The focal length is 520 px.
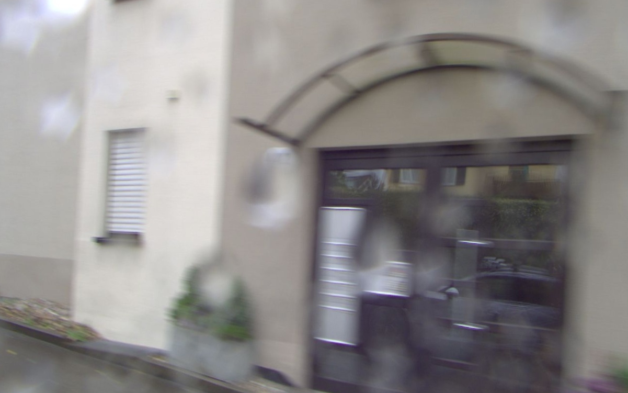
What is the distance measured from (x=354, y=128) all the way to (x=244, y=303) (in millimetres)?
1820

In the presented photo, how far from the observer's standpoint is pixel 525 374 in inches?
262

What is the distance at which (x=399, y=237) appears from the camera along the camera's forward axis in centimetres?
672

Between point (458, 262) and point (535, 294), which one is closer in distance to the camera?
point (458, 262)

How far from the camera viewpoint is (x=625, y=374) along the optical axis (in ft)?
11.0

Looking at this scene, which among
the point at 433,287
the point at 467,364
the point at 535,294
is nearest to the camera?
the point at 433,287

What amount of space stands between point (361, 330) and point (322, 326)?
35 centimetres

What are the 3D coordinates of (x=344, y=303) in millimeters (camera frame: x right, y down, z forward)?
(269, 899, 4446)

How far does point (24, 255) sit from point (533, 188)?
7.08 metres

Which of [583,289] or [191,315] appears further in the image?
[191,315]

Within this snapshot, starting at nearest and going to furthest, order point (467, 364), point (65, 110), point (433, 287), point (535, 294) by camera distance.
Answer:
point (433, 287), point (467, 364), point (65, 110), point (535, 294)

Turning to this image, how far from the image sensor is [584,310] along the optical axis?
12.0 ft

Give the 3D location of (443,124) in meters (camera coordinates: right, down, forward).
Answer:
(1.05, -0.55, 4.30)

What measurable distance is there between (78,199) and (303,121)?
3725 millimetres

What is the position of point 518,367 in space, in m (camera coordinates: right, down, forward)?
(2.80, 2.24, 6.97)

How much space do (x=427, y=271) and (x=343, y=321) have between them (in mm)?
835

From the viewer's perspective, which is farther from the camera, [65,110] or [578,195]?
[65,110]

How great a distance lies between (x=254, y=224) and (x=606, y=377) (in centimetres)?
313

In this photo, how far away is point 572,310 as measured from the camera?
12.5 ft

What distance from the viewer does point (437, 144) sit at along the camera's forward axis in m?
4.31

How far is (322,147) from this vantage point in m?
4.77

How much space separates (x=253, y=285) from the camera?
4.92 meters

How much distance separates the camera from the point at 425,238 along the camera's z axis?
436cm
